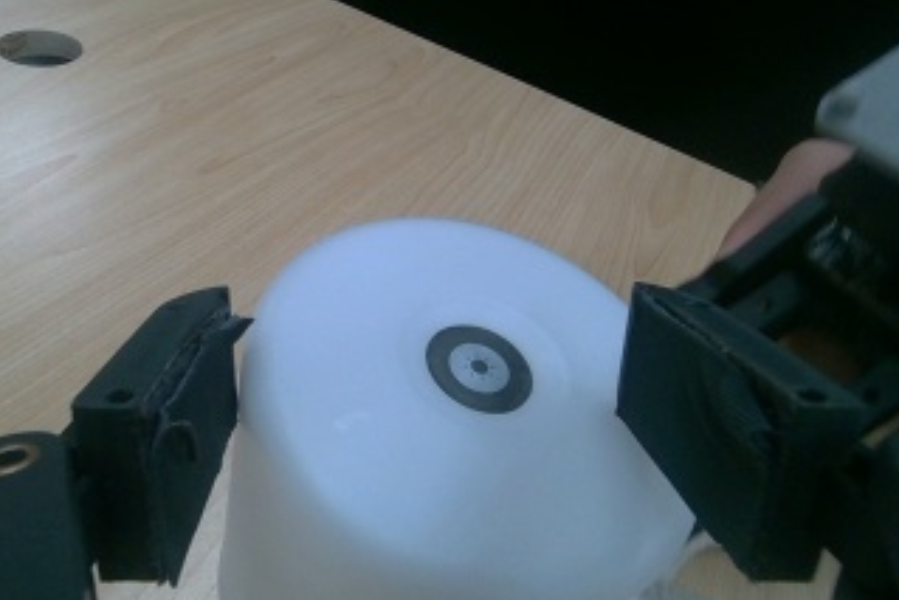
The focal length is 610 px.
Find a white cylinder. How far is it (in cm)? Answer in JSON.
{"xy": [457, 502], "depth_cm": 8.1}
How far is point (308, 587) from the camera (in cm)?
8.9
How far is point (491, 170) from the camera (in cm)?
38.7
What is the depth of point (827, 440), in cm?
6.4
